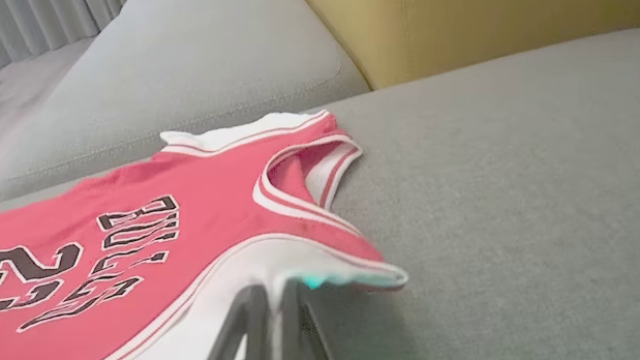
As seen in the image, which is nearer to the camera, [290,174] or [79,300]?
[79,300]

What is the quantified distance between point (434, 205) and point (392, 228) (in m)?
0.031

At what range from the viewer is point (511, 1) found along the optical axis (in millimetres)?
613

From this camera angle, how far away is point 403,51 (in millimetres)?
648

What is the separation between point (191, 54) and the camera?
33.03 inches

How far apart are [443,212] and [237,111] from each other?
1.423 ft

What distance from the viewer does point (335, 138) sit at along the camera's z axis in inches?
15.34

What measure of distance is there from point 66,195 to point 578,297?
1.297 ft

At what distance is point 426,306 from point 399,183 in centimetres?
10.8

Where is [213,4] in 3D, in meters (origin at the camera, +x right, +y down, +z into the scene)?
(-0.237, -0.381, 1.169)

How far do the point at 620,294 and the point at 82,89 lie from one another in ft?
2.756

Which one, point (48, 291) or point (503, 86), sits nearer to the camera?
point (48, 291)

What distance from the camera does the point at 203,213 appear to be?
338mm

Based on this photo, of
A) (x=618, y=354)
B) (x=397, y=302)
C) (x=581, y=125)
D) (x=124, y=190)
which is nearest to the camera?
(x=618, y=354)

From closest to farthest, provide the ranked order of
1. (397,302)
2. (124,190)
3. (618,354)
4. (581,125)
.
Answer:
(618,354) < (397,302) < (581,125) < (124,190)

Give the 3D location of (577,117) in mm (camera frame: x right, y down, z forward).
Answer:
(175, -41, 376)

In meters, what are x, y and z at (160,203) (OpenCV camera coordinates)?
(-0.119, 0.017, 0.375)

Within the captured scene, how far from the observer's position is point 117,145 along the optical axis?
67.9cm

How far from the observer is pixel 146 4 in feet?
5.002

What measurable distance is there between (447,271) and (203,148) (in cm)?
25.5

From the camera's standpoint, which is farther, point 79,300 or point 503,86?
point 503,86

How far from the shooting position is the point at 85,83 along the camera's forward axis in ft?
2.913

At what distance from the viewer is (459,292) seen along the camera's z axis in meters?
0.253
